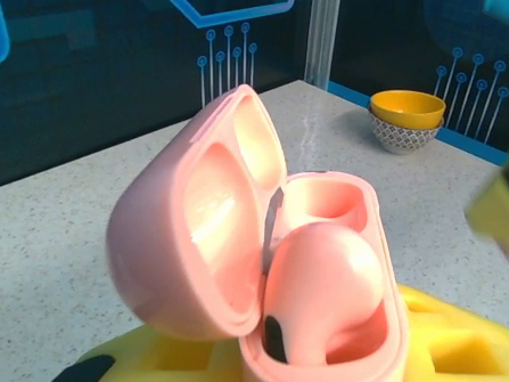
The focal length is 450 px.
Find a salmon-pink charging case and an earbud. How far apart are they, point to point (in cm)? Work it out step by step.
Salmon-pink charging case: at (186, 225), depth ≈ 4.6 cm
Earbud: at (325, 290), depth ≈ 5.2 cm
Difference across the image ≈ 1.7 cm
Depth difference = 5.2 − 4.6 = 0.6 cm
Straight-line distance = √(difference across the image² + depth difference²) = √(1.7² + 0.6²) = 1.8 cm
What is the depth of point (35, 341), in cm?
36.2
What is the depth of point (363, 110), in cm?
80.9
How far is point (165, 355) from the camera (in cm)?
6.7
